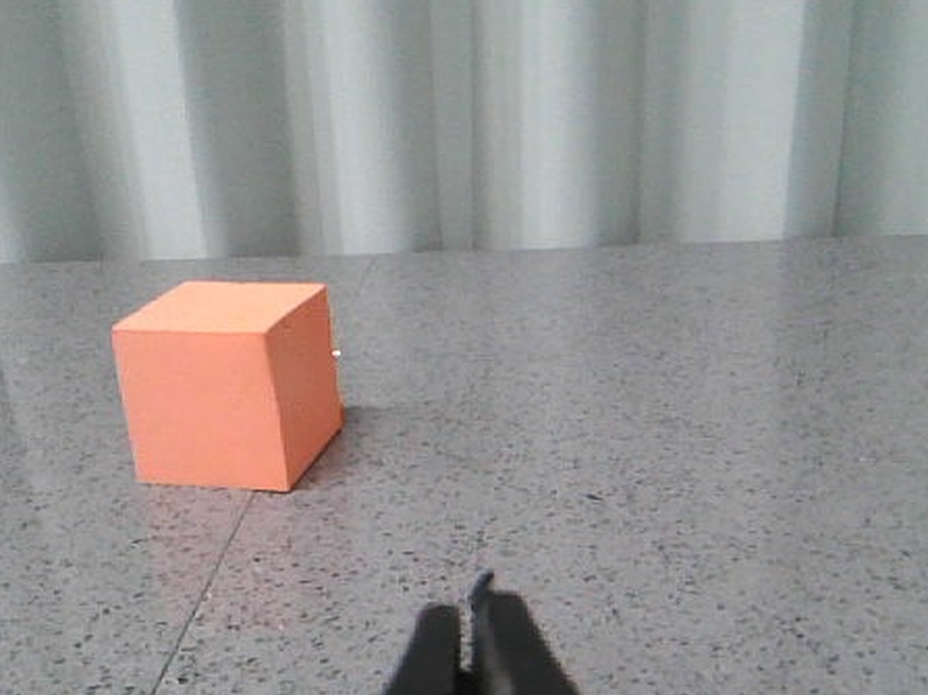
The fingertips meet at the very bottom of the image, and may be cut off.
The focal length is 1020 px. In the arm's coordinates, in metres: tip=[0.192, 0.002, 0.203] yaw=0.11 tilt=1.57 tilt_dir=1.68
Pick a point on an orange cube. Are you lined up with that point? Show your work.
Orange cube: at (227, 368)
Going straight down, the gripper lands: below the picture
Offset right in the picture ≈ -0.087 m
Offset up in the picture ≈ 0.244 m
Picture right, in the arm's axes = (cos(yaw), sin(yaw)) = (cos(0.11), sin(0.11)) = (0.994, 0.110)
Picture up, in the arm's axes = (-sin(yaw), cos(yaw)) = (-0.110, 0.994)
Move = offset right × picture right + offset up × picture up = -0.087 × (0.994, 0.110) + 0.244 × (-0.110, 0.994) = (-0.113, 0.233) m
New position = tip + move = (0.192, 0.002) + (-0.113, 0.233) = (0.079, 0.235) m
Distance to move = √((-0.113)² + 0.233²) = 0.259 m
Lined up (within 0.02 m)? 0.259 ≥ 0.02, so no
